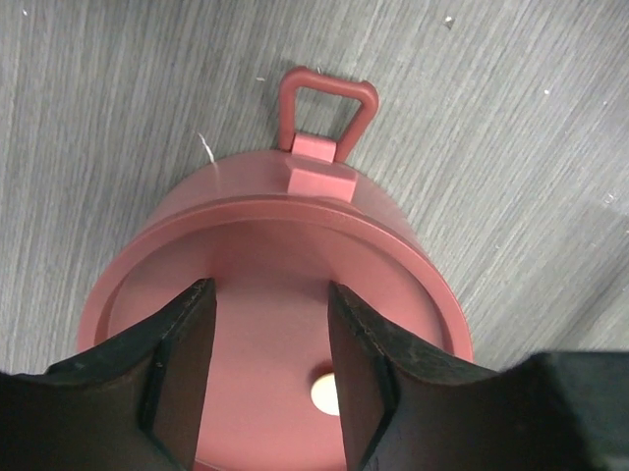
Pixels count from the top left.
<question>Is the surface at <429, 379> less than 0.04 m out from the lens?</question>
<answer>no</answer>
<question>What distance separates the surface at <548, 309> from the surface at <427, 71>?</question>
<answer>0.143 m</answer>
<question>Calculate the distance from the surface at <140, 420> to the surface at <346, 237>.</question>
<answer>0.088 m</answer>
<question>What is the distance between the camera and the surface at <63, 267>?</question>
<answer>0.211 m</answer>
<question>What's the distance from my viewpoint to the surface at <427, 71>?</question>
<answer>0.181 m</answer>
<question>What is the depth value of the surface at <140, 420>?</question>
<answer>0.066 m</answer>
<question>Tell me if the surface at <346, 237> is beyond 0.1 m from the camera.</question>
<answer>yes</answer>
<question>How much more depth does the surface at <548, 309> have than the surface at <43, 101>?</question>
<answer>0.057 m</answer>
